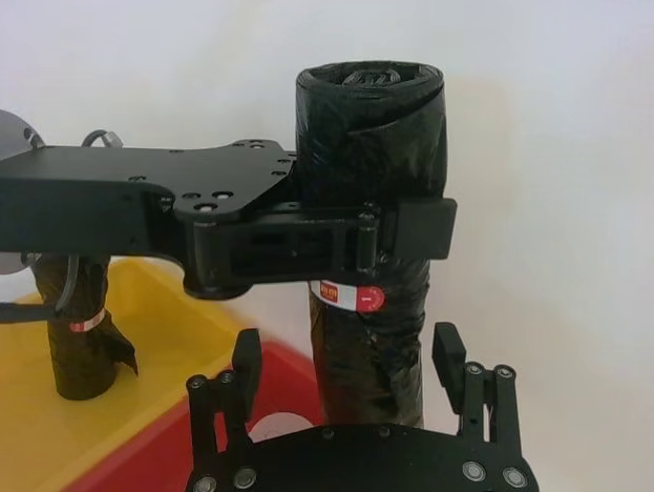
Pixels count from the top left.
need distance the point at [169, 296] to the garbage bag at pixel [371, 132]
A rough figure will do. 0.35 m.
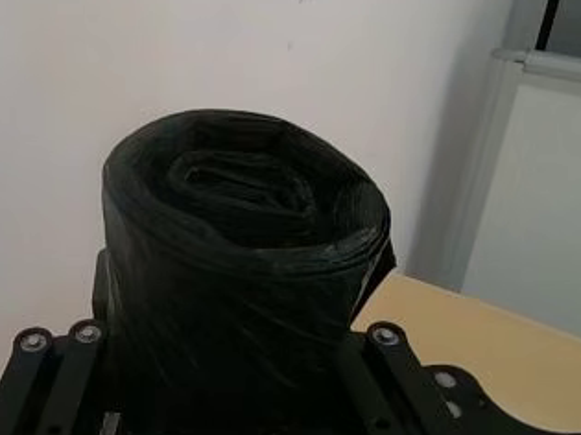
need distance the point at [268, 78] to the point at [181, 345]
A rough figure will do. 0.32 m.
